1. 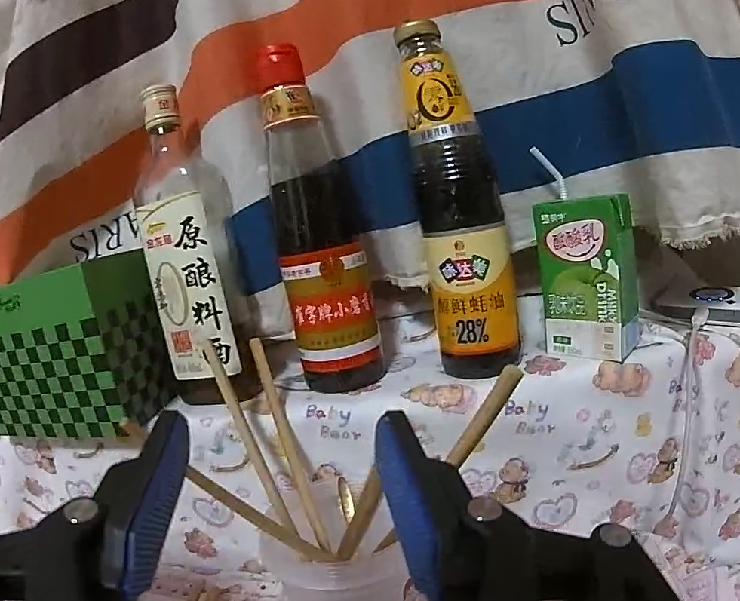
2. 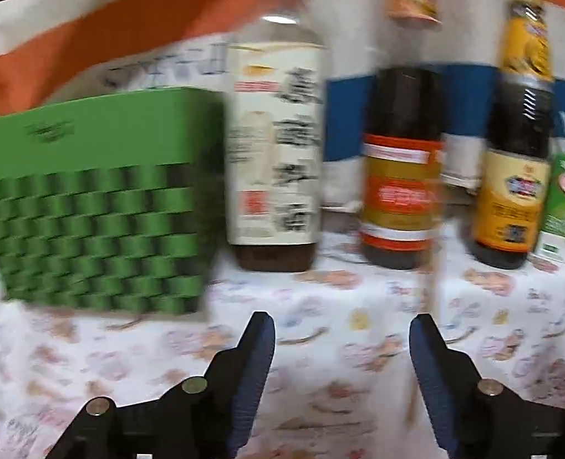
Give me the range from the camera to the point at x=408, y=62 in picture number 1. Depth: 28.2 centimetres.
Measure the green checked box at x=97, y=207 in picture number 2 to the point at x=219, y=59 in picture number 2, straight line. ~18.1 centimetres
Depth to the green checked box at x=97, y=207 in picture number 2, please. It's roughly 17.6 centimetres from the lens.
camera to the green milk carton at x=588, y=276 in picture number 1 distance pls About 28.7 centimetres from the camera.
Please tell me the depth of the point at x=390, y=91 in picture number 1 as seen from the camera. 30.5 centimetres from the camera.
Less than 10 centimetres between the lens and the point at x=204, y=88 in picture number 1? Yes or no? no
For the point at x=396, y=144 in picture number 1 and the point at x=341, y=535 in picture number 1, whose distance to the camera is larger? The point at x=396, y=144 in picture number 1 lies farther out.
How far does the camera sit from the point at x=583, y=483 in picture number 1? 29.5 centimetres, roughly.
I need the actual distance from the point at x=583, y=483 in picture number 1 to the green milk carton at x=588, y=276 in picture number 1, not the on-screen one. I'd say 14.7 centimetres.
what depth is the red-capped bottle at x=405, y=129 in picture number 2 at The depth is 22.3 centimetres.
